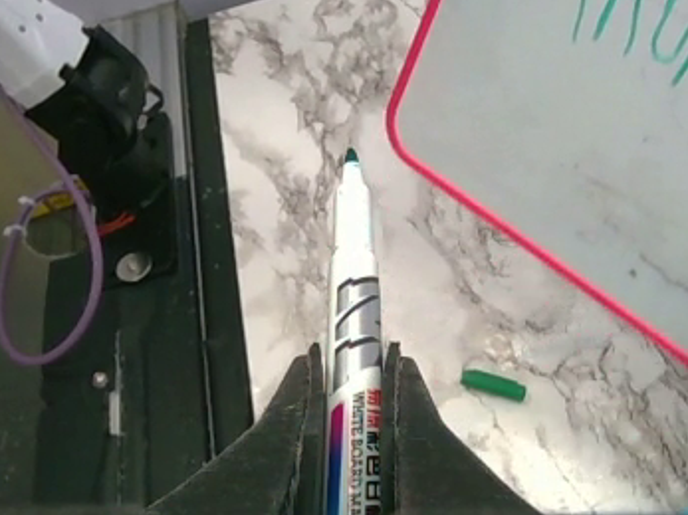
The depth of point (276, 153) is 27.7 in.
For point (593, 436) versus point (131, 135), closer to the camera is point (593, 436).
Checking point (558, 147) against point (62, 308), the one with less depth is point (558, 147).
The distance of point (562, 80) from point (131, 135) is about 15.0 in.
